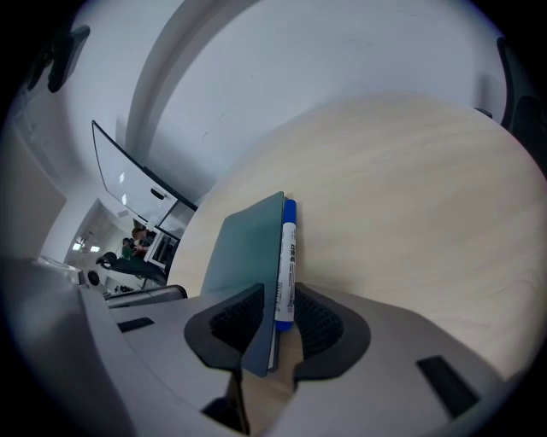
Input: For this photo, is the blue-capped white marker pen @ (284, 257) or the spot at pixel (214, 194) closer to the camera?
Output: the blue-capped white marker pen @ (284, 257)
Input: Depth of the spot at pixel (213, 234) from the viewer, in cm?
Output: 30.7 cm
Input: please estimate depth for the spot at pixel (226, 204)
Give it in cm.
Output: 36.3 cm
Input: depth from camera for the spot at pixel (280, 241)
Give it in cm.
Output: 14.7 cm
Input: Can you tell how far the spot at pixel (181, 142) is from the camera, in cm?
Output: 76.4 cm
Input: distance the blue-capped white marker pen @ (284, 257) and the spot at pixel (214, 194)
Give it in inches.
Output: 21.1 in
